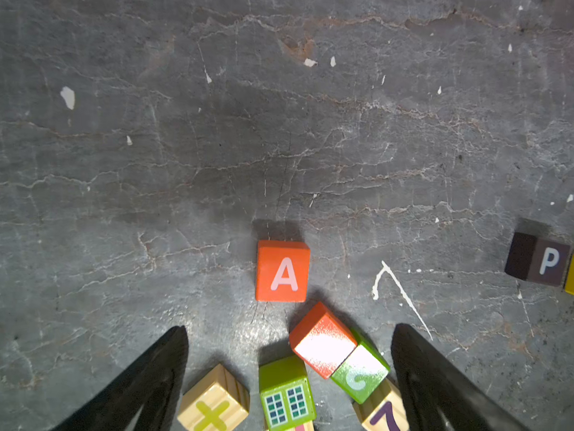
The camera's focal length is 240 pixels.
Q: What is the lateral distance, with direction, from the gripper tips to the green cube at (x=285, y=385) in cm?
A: left 0.3 centimeters
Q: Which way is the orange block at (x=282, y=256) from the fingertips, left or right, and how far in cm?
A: left 0.5 centimeters
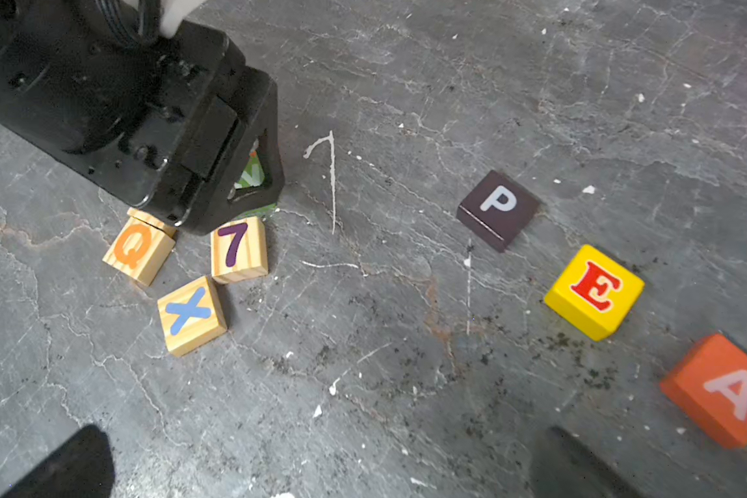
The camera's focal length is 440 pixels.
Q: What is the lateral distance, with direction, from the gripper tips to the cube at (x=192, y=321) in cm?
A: left 7.4 centimeters
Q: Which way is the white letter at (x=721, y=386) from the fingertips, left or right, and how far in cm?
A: right 16.1 centimeters
